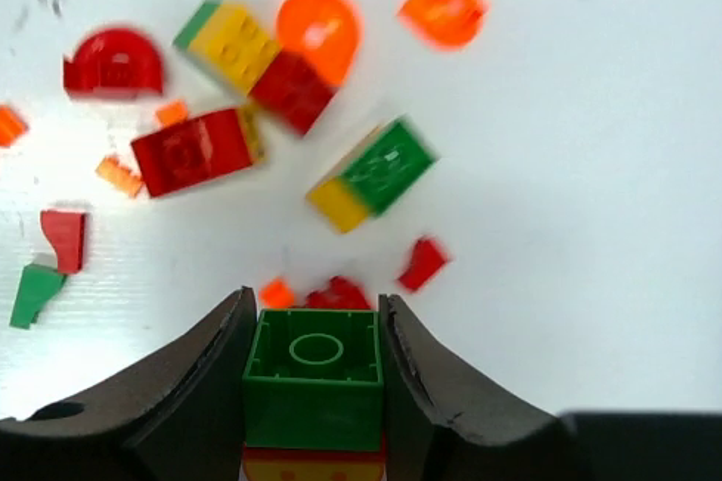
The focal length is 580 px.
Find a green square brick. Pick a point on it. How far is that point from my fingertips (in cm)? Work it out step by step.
Where the fingertips would meet: pixel (316, 301), depth ≈ 14.9 cm
Green square brick: pixel (313, 379), depth ≈ 12.5 cm
Forward = object depth − fingertip depth = 12.5 − 14.9 = -2.4 cm
Right of the fingertips ≈ 0.0 cm
Down from the fingertips ≈ 1.4 cm
Total distance = √(forward² + right² + down²) = √((-2.4)² + 0.0² + 1.4²) = 2.8 cm
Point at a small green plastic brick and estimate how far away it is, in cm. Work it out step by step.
Position in the image: (40, 281)
Edge pixels: (31, 323), (45, 268)
Span in the image = √((45 − 31)² + (323 − 268)²) = 57 px
Physical span ≈ 3.0 cm
Depth = focal length × physical span / span in the image = 580 × 3.0 / 57 = 30.5 cm
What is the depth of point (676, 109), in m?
0.406
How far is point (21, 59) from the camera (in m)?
0.298
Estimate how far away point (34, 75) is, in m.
0.300
